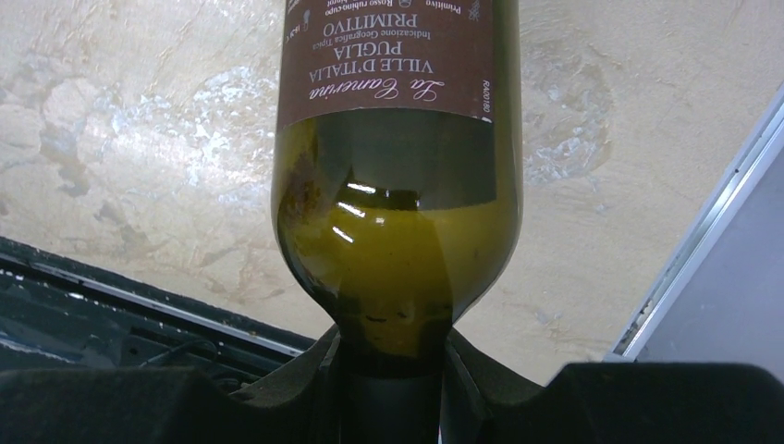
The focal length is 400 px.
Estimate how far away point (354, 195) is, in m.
0.091
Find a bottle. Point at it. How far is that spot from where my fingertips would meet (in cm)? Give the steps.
Where the fingertips would meet: at (392, 326), depth ≈ 14.6 cm
Bottle: at (398, 184), depth ≈ 9.0 cm
Ahead = object depth − fingertip depth = 9.0 − 14.6 = -5.6 cm
Right of the fingertips ≈ 0.2 cm
Down from the fingertips ≈ -4.5 cm
Straight-line distance = √(ahead² + right² + down²) = √((-5.6)² + 0.2² + (-4.5)²) = 7.2 cm
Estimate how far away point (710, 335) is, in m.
0.289
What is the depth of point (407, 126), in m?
0.089
